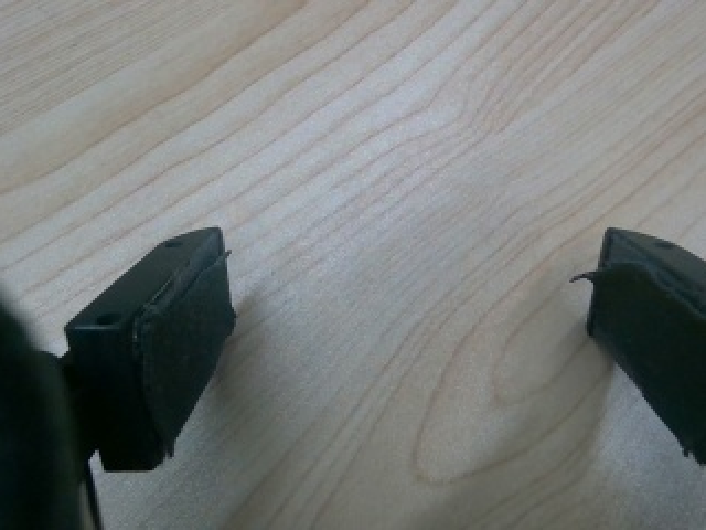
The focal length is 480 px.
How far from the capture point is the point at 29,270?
11.2 centimetres

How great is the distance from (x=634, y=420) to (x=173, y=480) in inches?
3.63

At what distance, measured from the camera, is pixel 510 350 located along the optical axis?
0.101 m

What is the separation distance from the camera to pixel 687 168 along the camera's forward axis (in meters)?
0.118

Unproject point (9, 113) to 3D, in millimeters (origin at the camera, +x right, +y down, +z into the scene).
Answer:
(-92, -41, 132)

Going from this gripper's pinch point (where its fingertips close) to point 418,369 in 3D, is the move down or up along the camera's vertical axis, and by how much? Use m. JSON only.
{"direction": "down", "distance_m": 0.020}

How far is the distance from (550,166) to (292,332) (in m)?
0.076

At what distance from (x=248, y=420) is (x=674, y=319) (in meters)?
0.078

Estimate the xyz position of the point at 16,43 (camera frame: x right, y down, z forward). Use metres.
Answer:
(-0.098, -0.065, 0.143)

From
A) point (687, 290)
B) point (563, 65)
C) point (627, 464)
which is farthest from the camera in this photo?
point (563, 65)

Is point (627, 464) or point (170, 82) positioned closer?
point (627, 464)

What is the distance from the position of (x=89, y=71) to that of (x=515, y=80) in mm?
120

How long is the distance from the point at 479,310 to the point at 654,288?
0.039m

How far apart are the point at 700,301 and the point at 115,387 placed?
7.8 cm

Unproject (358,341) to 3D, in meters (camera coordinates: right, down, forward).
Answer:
(0.001, 0.016, 0.103)

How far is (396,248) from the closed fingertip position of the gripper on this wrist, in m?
0.008

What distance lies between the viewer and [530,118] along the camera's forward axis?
0.126m

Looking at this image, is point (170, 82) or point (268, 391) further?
point (170, 82)

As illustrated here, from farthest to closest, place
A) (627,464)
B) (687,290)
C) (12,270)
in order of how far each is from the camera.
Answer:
(12,270), (627,464), (687,290)

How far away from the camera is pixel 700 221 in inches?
4.40

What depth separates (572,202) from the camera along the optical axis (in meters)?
0.115

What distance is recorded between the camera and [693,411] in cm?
6.4

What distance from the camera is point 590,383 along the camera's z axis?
0.097 m

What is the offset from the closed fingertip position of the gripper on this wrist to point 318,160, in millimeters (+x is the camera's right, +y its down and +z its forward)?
(-24, -29, 11)

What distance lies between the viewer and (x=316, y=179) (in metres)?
0.119

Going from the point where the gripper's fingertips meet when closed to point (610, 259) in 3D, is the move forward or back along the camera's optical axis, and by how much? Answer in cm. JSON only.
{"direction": "back", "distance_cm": 2.5}
